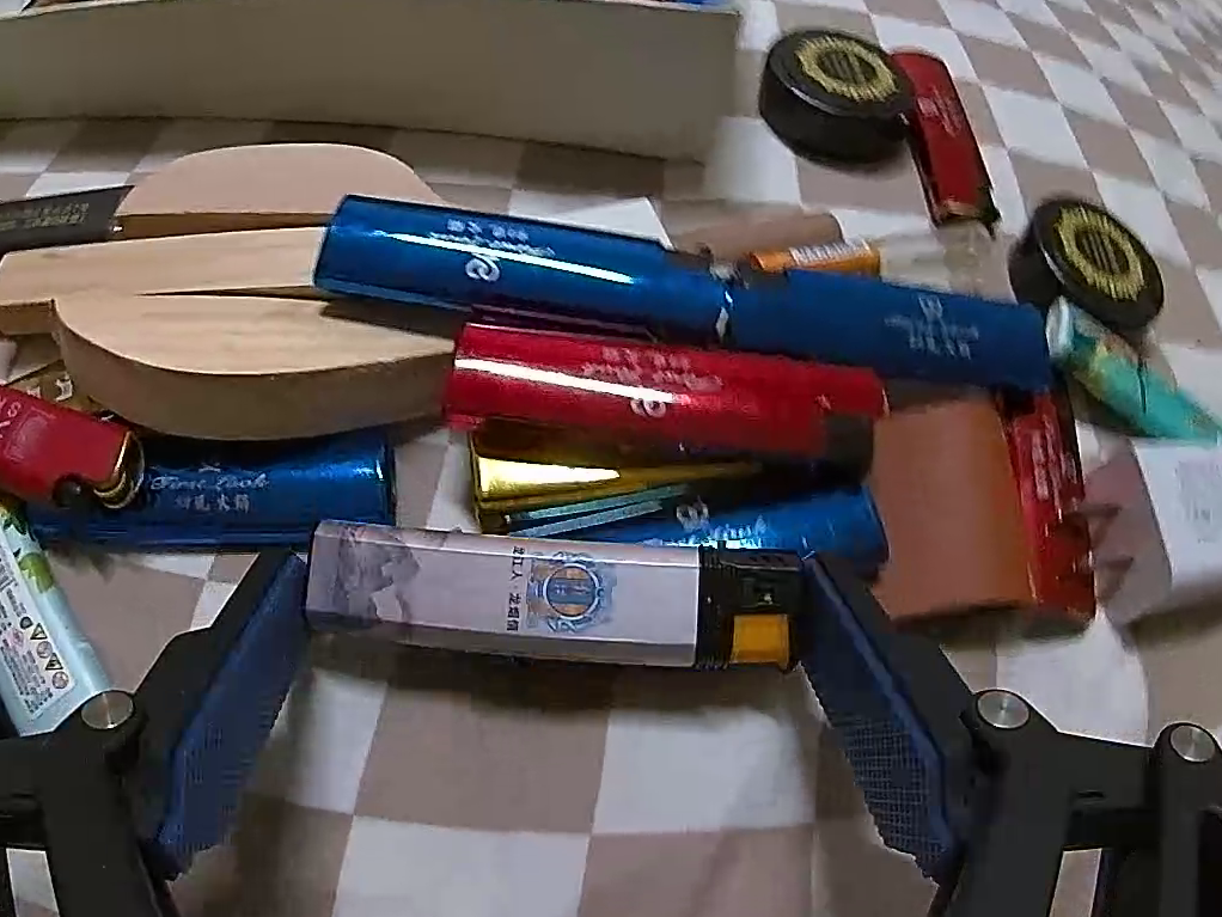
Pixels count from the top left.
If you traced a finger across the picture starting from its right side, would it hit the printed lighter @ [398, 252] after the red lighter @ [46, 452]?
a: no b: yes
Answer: a: no
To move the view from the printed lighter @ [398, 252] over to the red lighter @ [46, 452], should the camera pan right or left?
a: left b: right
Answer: a: left
